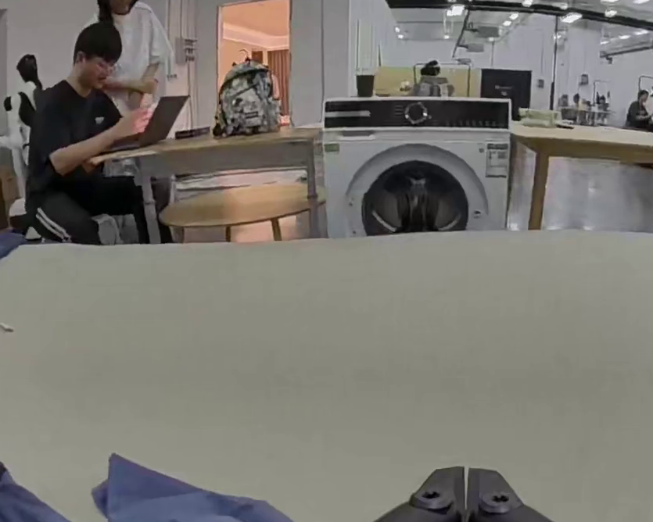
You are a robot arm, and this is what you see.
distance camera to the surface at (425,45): 7.64 m
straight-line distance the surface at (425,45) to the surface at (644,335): 8.40 m
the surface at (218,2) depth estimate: 6.02 m
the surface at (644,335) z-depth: 0.45 m
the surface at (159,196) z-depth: 2.02 m
